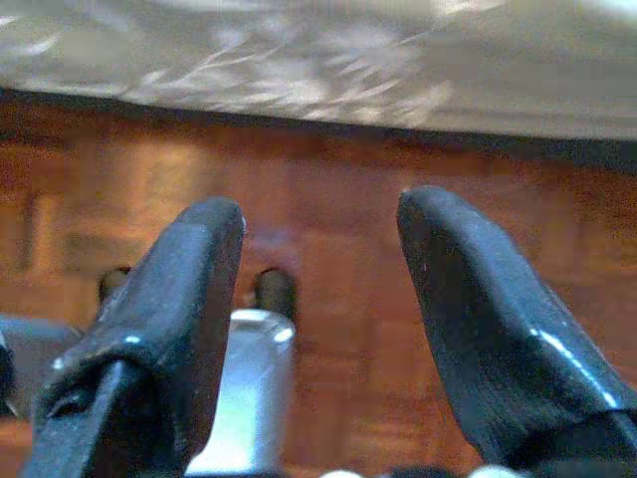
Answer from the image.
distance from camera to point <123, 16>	30 cm
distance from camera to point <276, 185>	66 cm
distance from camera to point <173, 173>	67 cm
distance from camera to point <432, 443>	71 cm
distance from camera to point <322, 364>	70 cm
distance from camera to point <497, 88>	35 cm
